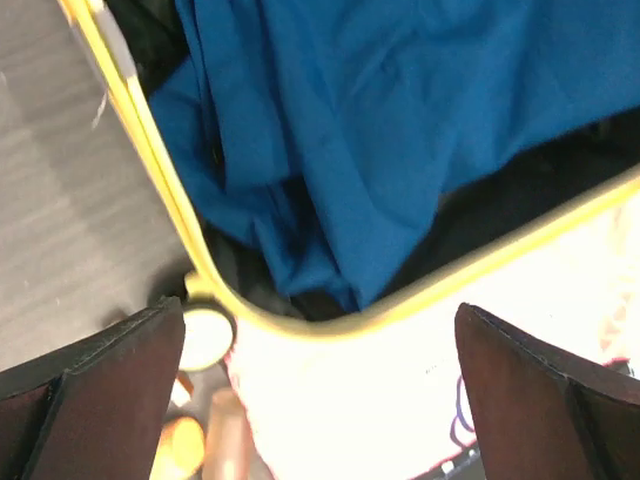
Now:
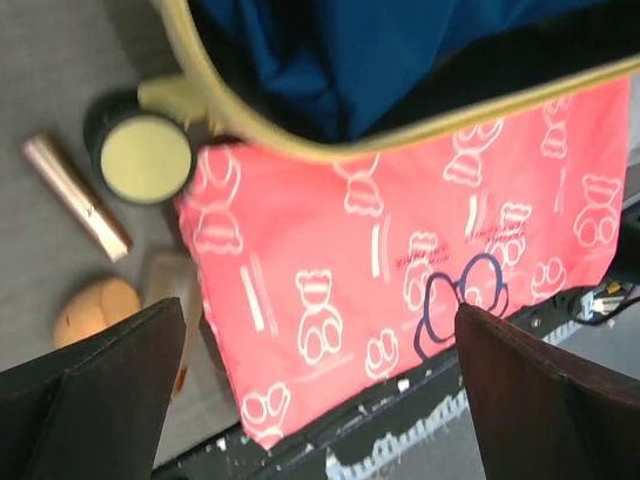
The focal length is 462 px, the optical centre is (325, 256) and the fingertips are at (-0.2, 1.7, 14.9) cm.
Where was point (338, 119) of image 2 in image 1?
[348, 295]
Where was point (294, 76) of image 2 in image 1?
[307, 272]
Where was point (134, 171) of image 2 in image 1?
[191, 352]
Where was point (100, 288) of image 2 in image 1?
[171, 429]
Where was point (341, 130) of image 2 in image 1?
[352, 304]
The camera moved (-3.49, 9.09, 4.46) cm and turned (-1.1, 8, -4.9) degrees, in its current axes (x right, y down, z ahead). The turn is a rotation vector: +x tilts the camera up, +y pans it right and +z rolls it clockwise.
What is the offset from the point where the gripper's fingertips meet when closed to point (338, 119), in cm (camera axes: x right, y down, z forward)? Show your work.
Same point in image 1: (348, 295)
Lens distortion: small
Without the rotation = (348, 295) rotated by (1.1, -8, 4.9) degrees = (280, 285)
Parallax in y = 285 − 119 = 166 px
Pixels from centre = 285 − 256 = 29 px
Depth = (focal length × move down − pixels from centre × move ahead) / parallax = (462 × 9.09 − 29 × 4.46) / 166 = (4199.58 − 129.34) / 166 = 4070.24 / 166 = 24.5 cm
Right of the camera = (x − centre x) × depth / focal length = (338 − 325) × 24.5 / 462 = 0.7 cm
Down from the camera = (y − centre y) × depth / focal length = (119 − 256) × 24.5 / 462 = -7.3 cm
From the fingertips = (right, down, depth) − fingertips = (0.7, -7.3, 24.5) − (-0.2, 1.7, 14.9) = (0.9, -9.0, 9.6) cm
Is that point where the fingertips would close? no
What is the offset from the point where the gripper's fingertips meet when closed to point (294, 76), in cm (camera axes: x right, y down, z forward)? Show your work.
Same point in image 1: (307, 272)
Lens distortion: small
Without the rotation = (307, 272) rotated by (1.1, -8, 4.9) degrees = (241, 259)
Parallax in y = 259 − 76 = 183 px
Pixels from centre = 259 − 256 = 3 px
Depth = (focal length × move down − pixels from centre × move ahead) / parallax = (462 × 9.09 − 3 × 4.46) / 183 = (4199.58 − 13.38) / 183 = 4186.2 / 183 = 22.9 cm
Right of the camera = (x − centre x) × depth / focal length = (294 − 325) × 22.9 / 462 = -1.5 cm
Down from the camera = (y − centre y) × depth / focal length = (76 − 256) × 22.9 / 462 = -8.9 cm
From the fingertips = (right, down, depth) − fingertips = (-1.5, -8.9, 22.9) − (-0.2, 1.7, 14.9) = (-1.3, -10.6, 8.0) cm
Is that point where the fingertips would close? no
